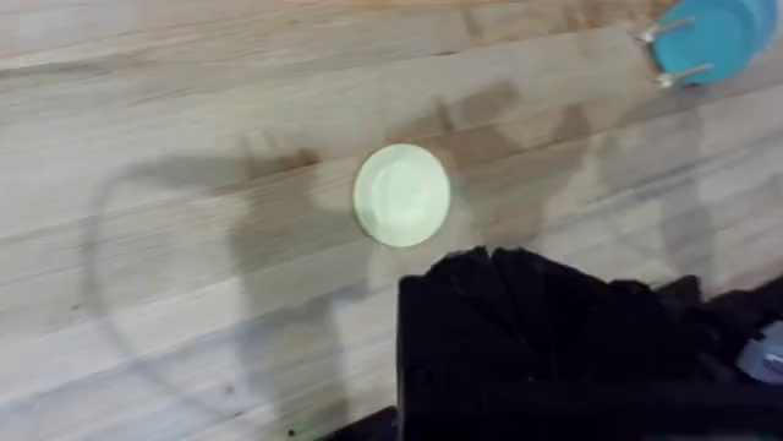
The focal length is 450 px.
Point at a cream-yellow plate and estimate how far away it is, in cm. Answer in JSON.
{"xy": [400, 185], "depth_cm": 50.7}
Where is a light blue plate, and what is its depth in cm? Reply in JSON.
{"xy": [713, 42], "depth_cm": 56.2}
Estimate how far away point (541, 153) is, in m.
0.570
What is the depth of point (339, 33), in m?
0.477
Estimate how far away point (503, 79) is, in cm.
54.6
